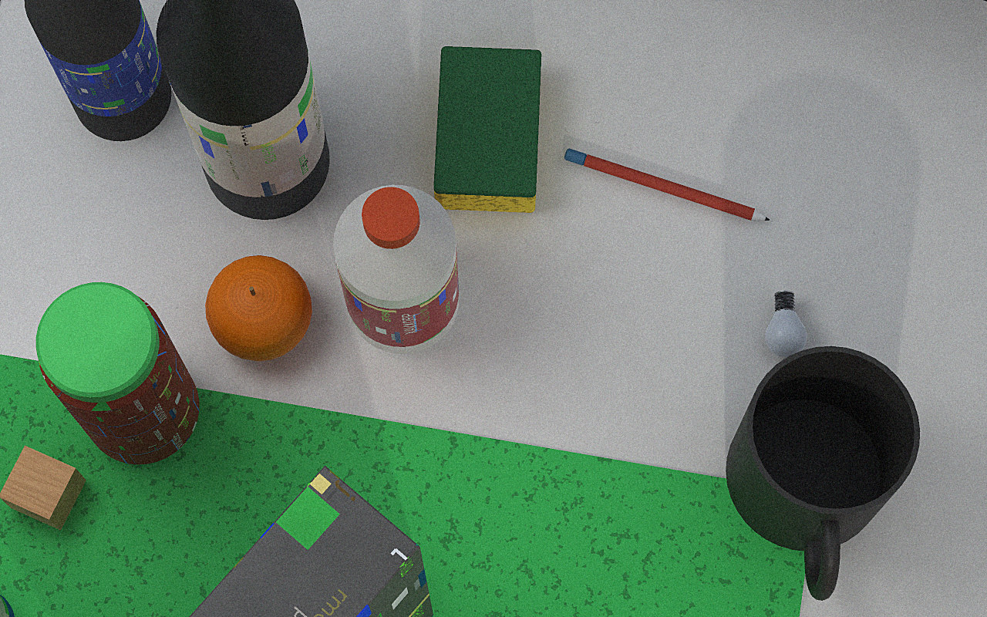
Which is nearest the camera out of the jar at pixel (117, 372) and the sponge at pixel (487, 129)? the jar
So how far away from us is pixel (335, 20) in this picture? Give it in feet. around 4.2 feet
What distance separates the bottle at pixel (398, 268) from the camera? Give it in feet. around 3.7 feet
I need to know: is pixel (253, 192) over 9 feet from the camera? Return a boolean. false
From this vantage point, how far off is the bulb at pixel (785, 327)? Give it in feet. around 4.0 feet
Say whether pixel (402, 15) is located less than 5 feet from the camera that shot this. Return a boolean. true
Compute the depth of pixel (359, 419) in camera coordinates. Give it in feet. around 4.0 feet
